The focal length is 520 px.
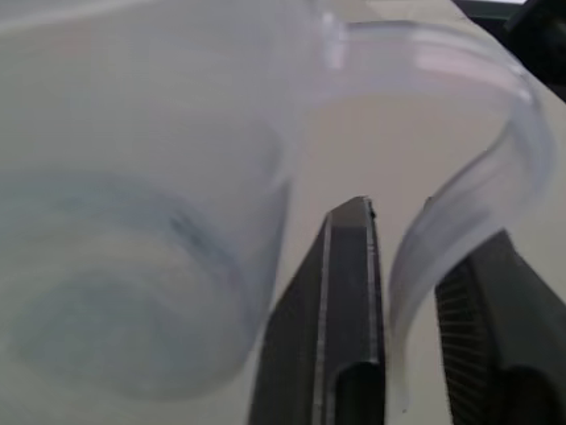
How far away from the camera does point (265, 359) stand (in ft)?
0.214

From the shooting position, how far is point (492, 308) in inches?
2.51

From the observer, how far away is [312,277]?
71 millimetres

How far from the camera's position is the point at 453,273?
0.234 ft

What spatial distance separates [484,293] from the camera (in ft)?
0.215

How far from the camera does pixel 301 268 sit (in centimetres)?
7.4

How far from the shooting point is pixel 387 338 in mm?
68
